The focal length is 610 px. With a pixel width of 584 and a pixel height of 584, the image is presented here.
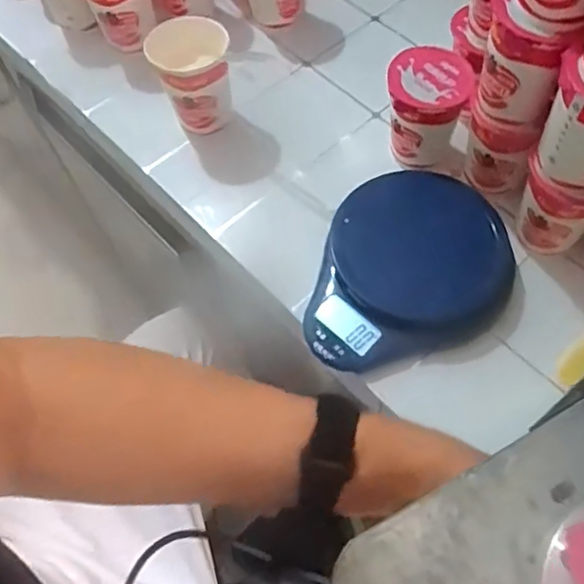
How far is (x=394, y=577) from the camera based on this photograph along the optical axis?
0.882 ft

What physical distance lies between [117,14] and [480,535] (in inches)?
21.60

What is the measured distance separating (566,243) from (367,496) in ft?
0.90

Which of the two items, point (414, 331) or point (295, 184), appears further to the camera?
point (295, 184)

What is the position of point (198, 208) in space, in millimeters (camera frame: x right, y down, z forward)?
(-83, -76, 557)

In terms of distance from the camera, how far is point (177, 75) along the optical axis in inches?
20.03

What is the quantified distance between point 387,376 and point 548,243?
0.17 m

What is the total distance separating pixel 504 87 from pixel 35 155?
5.251 feet

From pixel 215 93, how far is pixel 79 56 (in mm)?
210

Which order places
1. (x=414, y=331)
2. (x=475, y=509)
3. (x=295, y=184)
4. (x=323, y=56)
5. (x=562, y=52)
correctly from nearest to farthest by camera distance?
(x=475, y=509) < (x=562, y=52) < (x=414, y=331) < (x=295, y=184) < (x=323, y=56)

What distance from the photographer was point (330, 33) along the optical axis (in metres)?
0.63

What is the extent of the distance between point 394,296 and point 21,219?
1.61 meters

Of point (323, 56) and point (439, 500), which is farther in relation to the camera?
point (323, 56)

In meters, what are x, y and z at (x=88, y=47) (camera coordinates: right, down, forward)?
(-0.212, -0.258, 0.654)

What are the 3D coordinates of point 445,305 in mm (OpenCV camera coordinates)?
(116, 10, 451)

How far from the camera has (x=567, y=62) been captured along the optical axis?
35.4 cm

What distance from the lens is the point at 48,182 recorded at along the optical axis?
1.77 meters

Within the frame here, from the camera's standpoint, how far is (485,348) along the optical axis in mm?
452

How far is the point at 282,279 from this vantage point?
50.6 centimetres

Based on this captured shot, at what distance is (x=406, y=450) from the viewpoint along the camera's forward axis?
32.3 cm

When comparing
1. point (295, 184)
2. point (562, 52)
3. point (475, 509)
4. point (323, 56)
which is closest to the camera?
point (475, 509)

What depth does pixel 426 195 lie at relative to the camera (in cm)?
47.6

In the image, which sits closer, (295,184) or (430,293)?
(430,293)
